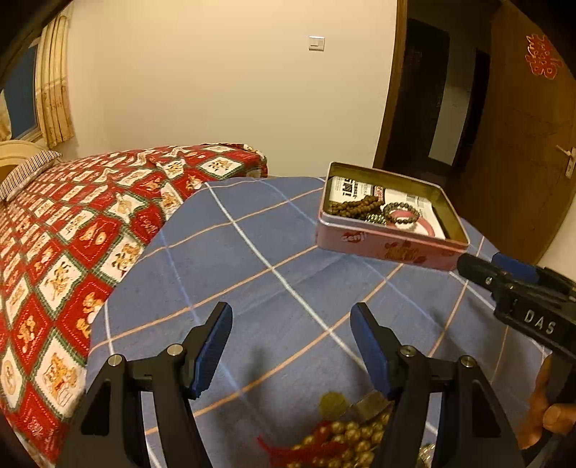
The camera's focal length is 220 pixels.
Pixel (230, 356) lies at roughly 0.156m from the camera.
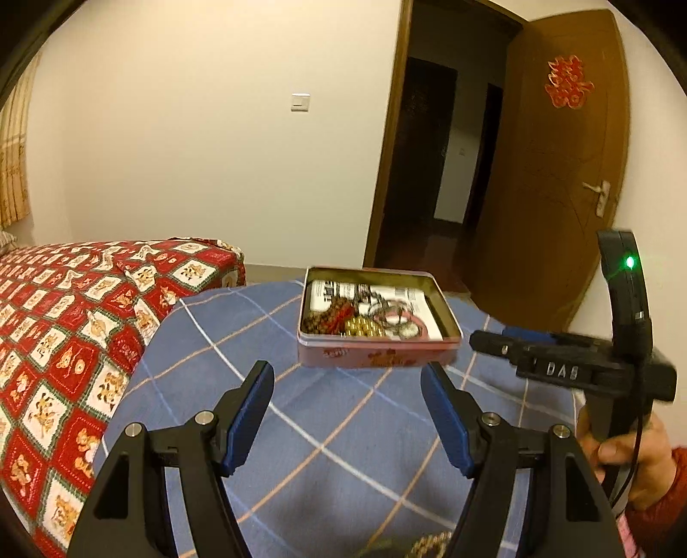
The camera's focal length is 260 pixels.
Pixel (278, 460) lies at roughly 0.193m from the camera.
